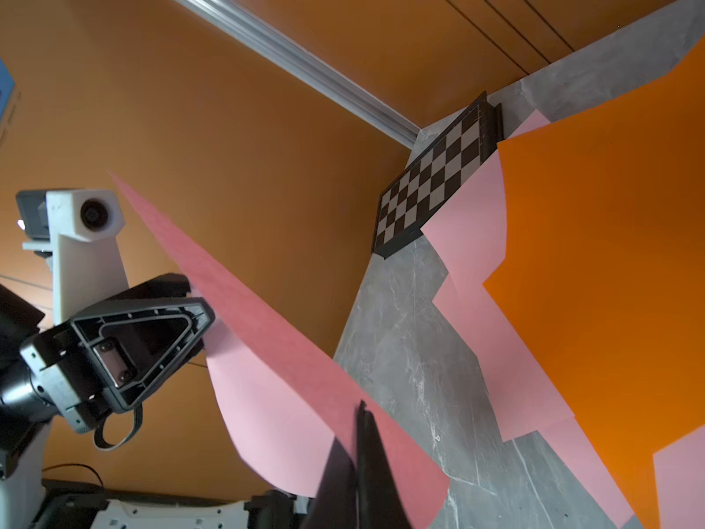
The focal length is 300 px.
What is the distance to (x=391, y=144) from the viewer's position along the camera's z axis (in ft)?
2.594

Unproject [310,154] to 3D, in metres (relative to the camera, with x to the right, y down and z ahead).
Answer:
(-0.103, -0.253, 0.729)

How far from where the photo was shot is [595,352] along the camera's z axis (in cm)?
25.3

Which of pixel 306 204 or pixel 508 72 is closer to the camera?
pixel 508 72

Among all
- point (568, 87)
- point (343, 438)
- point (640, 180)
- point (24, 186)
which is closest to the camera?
point (343, 438)

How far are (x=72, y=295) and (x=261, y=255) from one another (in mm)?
523

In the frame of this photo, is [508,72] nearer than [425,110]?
Yes

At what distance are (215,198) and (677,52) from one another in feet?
2.426

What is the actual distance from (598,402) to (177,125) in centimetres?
79.7

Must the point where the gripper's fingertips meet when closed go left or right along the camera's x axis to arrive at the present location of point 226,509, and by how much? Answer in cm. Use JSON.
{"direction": "left", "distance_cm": 19.4}

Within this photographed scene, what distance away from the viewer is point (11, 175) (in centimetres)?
56.4

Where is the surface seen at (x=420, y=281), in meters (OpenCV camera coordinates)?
(0.121, 0.028, 0.526)

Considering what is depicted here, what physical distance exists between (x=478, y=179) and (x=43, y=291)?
0.830 m

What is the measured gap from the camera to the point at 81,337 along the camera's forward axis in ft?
0.627

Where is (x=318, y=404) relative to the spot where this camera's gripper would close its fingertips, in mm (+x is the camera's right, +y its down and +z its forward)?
(-13, -8, -2)

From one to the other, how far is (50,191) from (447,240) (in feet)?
1.469

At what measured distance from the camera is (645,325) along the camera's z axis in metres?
0.228

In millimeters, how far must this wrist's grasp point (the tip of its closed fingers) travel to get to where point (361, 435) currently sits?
16

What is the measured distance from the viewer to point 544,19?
386 millimetres

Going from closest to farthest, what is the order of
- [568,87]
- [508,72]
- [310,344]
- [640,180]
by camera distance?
1. [310,344]
2. [640,180]
3. [568,87]
4. [508,72]

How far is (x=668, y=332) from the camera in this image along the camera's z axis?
216 mm

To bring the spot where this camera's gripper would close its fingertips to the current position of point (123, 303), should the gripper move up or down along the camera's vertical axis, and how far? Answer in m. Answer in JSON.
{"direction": "up", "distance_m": 0.025}

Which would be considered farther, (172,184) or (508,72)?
(172,184)

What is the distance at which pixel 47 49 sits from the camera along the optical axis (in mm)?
555

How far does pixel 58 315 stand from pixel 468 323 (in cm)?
39.9

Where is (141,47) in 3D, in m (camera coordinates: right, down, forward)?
(-0.427, -0.410, 0.599)

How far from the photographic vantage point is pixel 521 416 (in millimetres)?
292
